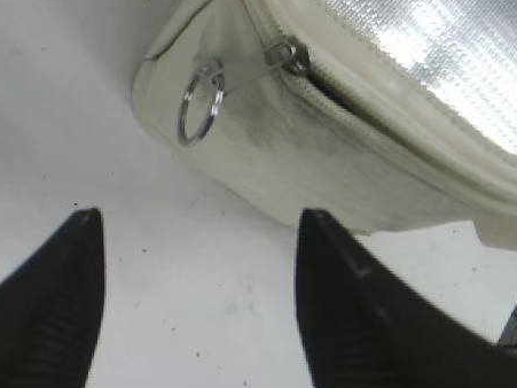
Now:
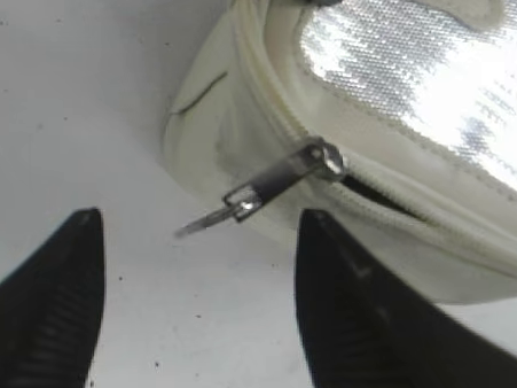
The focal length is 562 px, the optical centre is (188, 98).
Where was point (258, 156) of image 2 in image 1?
[235, 61]
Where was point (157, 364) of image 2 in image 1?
hidden
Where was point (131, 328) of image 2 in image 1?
hidden
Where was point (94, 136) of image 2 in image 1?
[68, 68]
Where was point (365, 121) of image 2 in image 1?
[337, 31]
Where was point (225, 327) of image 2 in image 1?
[170, 267]
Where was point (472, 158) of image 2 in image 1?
[425, 82]
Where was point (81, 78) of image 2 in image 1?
[63, 12]
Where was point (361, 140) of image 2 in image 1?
[332, 45]
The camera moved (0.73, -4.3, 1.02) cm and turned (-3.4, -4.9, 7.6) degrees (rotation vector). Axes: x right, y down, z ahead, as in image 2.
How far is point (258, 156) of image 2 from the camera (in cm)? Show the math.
Same point in image 1: (235, 61)
Lens distortion: small
Without the rotation = (235, 61) rotated by (3.4, 4.9, -7.6) degrees = (277, 18)
Disparity in y = 18 - 156 = -138 px
Pixels from centre = 18 - 98 = -80 px
Depth = (focal length * move down - pixels from centre * move ahead) / disparity = (562 * (-4.3) - (-80) * 1.02) / (-138) = (-2416.6 - (-81.6)) / (-138) = -2335 / (-138) = 16.9 cm
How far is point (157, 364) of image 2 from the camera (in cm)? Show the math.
Same point in image 1: hidden, so can't triangulate
Estimated depth: about 25.4 cm
